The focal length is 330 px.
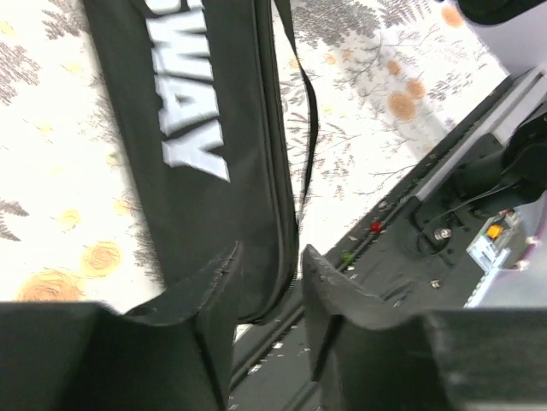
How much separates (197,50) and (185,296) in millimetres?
290

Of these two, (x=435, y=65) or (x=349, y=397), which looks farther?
(x=435, y=65)

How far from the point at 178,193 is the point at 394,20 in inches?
15.18

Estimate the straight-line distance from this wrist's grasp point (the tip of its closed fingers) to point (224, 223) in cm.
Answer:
14.4

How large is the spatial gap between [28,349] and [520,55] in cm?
71.5

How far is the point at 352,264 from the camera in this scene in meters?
0.321

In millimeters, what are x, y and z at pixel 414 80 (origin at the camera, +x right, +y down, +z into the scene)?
(180, -165, 428)

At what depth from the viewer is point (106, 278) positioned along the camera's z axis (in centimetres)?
24.7

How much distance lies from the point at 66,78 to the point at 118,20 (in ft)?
0.242

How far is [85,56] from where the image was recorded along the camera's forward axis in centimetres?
29.1

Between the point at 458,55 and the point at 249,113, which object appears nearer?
the point at 249,113

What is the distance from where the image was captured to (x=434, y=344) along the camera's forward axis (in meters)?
0.040

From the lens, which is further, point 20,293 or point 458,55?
point 458,55

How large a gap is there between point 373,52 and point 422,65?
0.079 meters

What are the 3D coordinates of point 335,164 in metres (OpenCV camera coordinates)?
(0.063, -0.046, 0.348)

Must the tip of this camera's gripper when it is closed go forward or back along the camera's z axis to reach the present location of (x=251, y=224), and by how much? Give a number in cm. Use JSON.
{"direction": "forward", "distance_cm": 14.2}

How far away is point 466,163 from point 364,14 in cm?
23.2

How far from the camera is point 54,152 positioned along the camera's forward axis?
0.260 metres

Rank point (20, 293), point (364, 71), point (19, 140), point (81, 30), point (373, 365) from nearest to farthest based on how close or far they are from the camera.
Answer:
point (373, 365) → point (20, 293) → point (19, 140) → point (81, 30) → point (364, 71)

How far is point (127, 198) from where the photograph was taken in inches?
10.58

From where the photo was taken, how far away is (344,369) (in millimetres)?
74

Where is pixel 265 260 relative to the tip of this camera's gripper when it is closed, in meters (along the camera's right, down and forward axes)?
(-0.006, 0.025, 0.137)

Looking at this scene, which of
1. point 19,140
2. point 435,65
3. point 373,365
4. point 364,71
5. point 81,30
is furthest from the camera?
point 435,65

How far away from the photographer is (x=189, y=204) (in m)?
0.282

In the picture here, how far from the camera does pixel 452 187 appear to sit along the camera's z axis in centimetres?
38.2

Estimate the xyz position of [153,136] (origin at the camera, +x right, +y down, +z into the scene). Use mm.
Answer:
(-105, -62, 286)

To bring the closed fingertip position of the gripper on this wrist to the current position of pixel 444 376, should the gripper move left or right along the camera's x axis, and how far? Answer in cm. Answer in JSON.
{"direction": "right", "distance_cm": 2.2}
